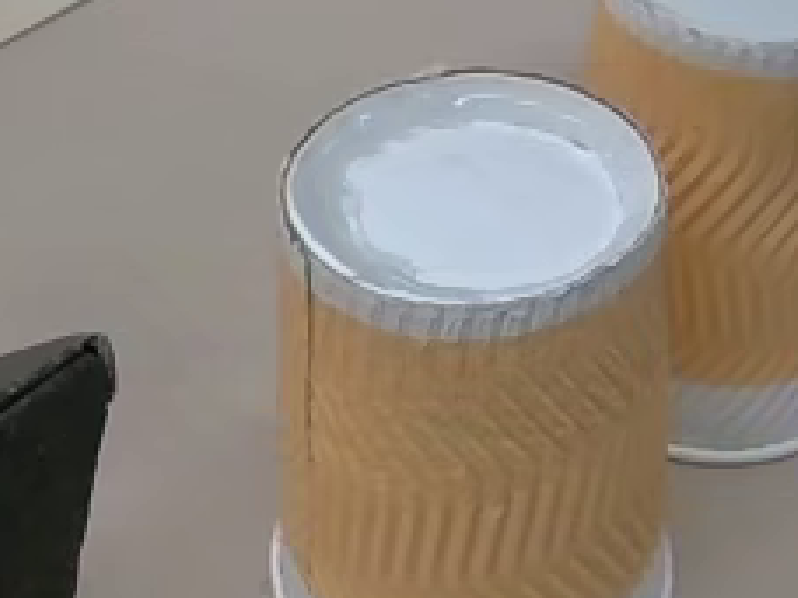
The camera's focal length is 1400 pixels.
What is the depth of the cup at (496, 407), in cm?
20.4
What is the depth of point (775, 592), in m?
0.237
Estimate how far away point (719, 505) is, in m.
0.251
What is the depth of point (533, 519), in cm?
19.7
